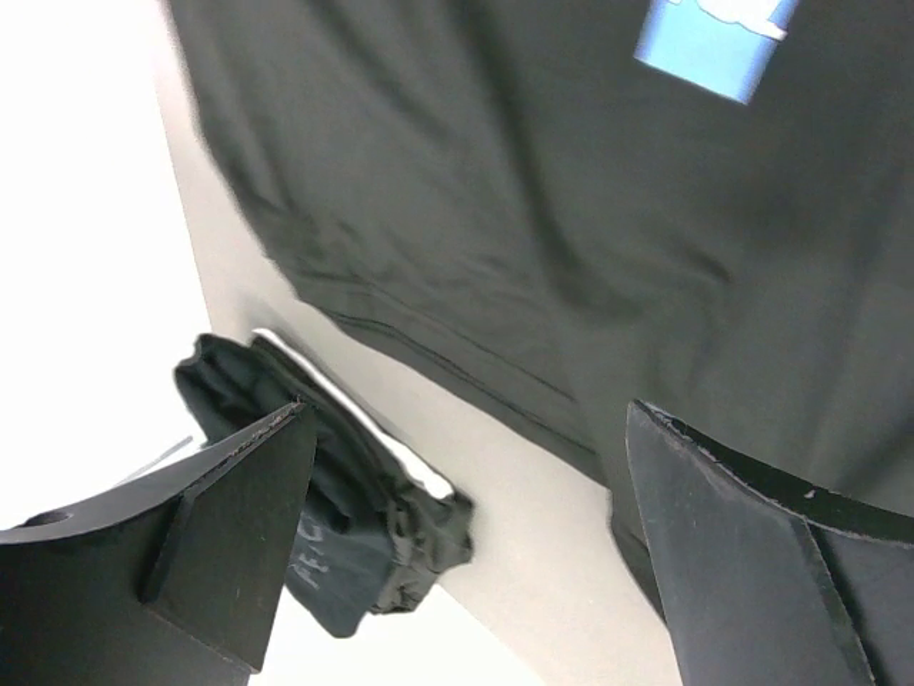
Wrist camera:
- Do you need to move left to be aligned with the black cloth at (389, 553)?
[A] Yes [B] No
- A
- How far must you still advance to be level with the black cloth at (389, 553)?
[A] 8 cm [B] 6 cm
- B
